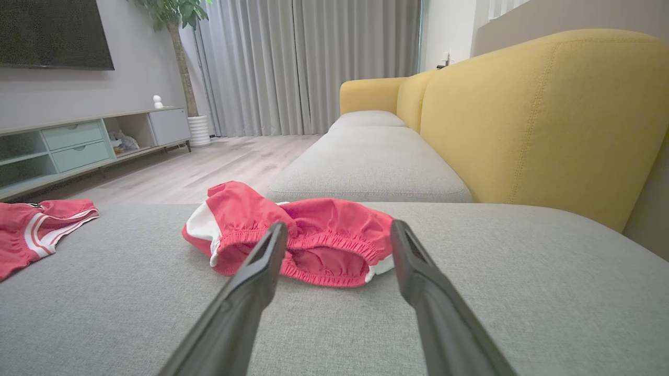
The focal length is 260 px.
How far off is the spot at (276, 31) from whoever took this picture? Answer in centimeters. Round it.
327

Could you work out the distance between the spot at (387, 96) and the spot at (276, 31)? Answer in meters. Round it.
1.84

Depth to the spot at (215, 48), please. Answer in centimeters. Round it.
342

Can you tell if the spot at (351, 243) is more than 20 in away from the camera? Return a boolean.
False

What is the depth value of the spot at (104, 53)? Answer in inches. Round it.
84

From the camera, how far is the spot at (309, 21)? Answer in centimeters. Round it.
319

